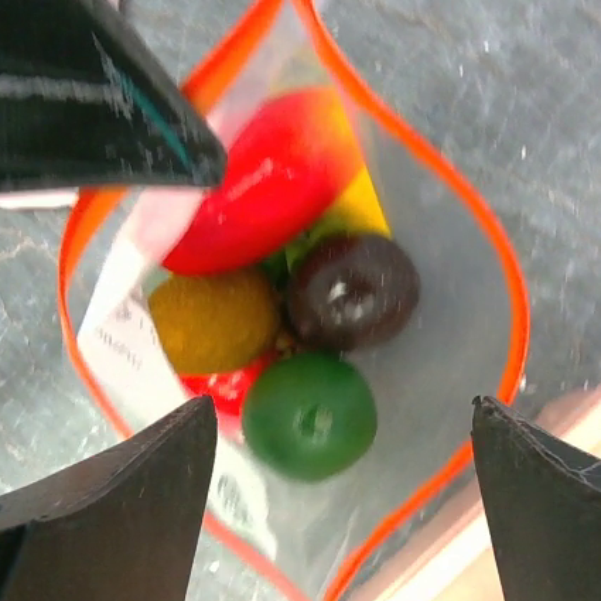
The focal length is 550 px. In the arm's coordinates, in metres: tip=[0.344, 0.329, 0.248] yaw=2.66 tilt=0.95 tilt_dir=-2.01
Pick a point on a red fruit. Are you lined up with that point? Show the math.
Red fruit: at (294, 159)
Where the gripper would land if lowered vertically: (354, 391)
Offset right in the picture ≈ -0.025 m
Offset up in the picture ≈ 0.098 m
Picture right, in the arm's axes = (cos(yaw), sin(yaw)) = (cos(2.66), sin(2.66)) = (-0.886, 0.463)
Picture up, in the arm's axes = (-sin(yaw), cos(yaw)) = (-0.463, -0.886)
Move = offset right * picture right + offset up * picture up = -0.025 * (-0.886, 0.463) + 0.098 * (-0.463, -0.886) = (-0.023, -0.098) m
New position = tip + move = (0.344, 0.329) + (-0.023, -0.098) = (0.321, 0.231) m
Length of the move = sqrt((-0.023)^2 + (-0.098)^2) = 0.101 m
Lined up (within 0.02 m)? 0.101 >= 0.02, so no
